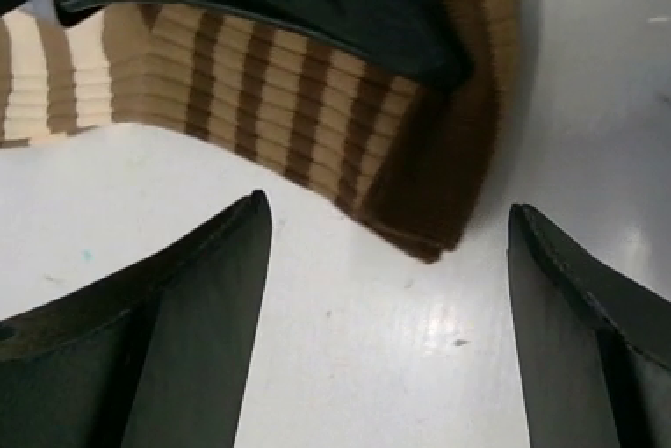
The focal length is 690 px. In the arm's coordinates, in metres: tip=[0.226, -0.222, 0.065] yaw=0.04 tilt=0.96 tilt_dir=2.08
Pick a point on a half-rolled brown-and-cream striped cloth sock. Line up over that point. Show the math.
Half-rolled brown-and-cream striped cloth sock: pixel (396, 151)
Going straight down, the gripper lands at: (486, 190)
Offset right in the image ≈ -0.023 m
Offset up in the image ≈ 0.010 m
Image right, in the arm's axes = (cos(yaw), sin(yaw)) = (cos(0.04), sin(0.04)) = (0.999, 0.040)
Image up, in the arm's axes = (-sin(yaw), cos(yaw)) = (-0.040, 0.999)
Move = offset right × image right + offset up × image up = -0.023 × (0.999, 0.040) + 0.010 × (-0.040, 0.999) = (-0.023, 0.009) m
Goal = tip + move = (0.226, -0.222) + (-0.023, 0.009) = (0.203, -0.213) m
Distance to move = √((-0.023)² + 0.009²) = 0.025 m
Already lined up (within 0.02 m)? 0.025 ≥ 0.02, so no
